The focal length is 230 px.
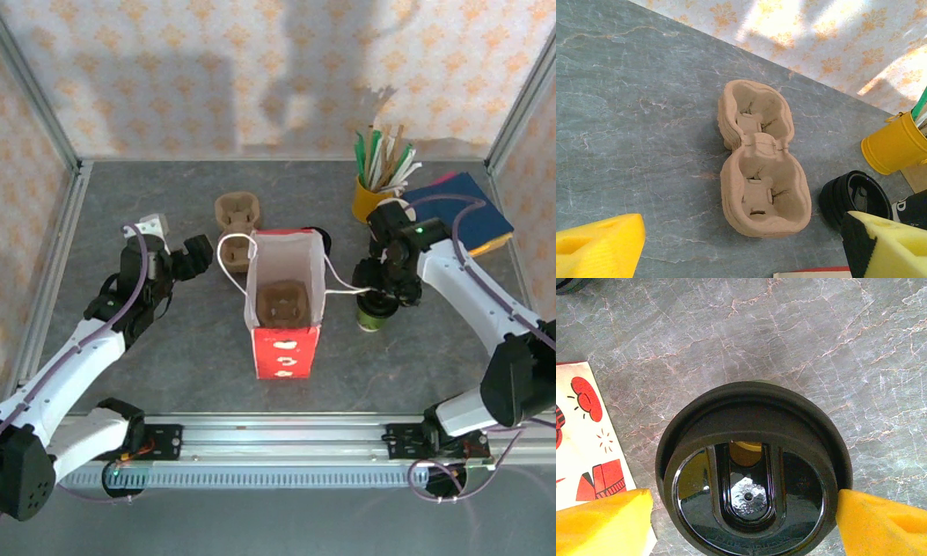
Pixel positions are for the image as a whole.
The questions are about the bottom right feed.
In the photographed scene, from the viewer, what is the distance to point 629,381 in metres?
0.210

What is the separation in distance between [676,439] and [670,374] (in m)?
0.120

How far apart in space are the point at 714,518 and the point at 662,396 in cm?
14.2

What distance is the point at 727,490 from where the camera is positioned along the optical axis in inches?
3.90

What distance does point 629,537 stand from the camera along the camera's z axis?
7.7 centimetres

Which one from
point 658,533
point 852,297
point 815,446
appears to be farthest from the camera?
point 658,533

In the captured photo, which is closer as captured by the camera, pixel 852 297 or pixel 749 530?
pixel 749 530

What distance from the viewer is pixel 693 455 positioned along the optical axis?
8.9 centimetres

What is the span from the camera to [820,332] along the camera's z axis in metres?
0.181

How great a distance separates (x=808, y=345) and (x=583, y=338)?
0.654 ft

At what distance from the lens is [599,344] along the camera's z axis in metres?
0.203

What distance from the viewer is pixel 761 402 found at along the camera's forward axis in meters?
0.091

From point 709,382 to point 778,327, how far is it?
7.5cm

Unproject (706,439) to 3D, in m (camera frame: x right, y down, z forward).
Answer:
(-0.013, 0.009, 0.083)

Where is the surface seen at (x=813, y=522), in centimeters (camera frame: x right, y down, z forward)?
(3.0, 4.6, 9.6)

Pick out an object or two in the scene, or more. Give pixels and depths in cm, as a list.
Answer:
- lid (747, 498): 9.9 cm

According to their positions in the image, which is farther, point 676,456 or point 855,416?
point 855,416

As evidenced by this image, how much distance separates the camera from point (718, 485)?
9.4 centimetres
